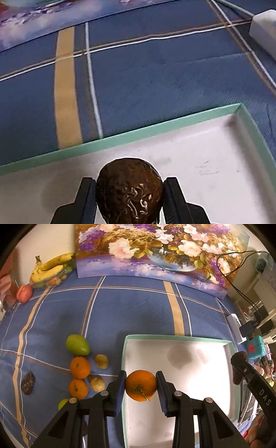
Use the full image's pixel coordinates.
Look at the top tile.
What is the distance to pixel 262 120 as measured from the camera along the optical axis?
0.23 m

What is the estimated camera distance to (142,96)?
265 mm

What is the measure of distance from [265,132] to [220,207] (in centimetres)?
8.8

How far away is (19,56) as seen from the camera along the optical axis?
344 mm

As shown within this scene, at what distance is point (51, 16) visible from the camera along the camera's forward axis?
34.3 cm

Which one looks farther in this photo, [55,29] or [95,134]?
[55,29]

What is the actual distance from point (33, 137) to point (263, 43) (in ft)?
0.98

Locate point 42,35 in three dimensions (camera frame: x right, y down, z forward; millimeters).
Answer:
(-148, -122, 361)

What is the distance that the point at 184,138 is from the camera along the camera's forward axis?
0.23m

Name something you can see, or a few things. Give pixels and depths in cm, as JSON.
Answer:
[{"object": "dark brown avocado", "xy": [130, 213], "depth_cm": 10.0}]

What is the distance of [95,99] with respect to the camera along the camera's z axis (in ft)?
0.89

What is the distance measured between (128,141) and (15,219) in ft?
0.45

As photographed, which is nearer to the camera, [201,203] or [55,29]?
[201,203]

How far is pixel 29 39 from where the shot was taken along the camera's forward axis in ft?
1.18

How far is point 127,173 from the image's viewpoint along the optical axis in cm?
10.9

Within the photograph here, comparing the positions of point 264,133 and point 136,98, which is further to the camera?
point 136,98

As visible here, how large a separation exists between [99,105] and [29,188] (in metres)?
0.11

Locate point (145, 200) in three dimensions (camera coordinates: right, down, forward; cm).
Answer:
(0.3, 3.8, 10.2)
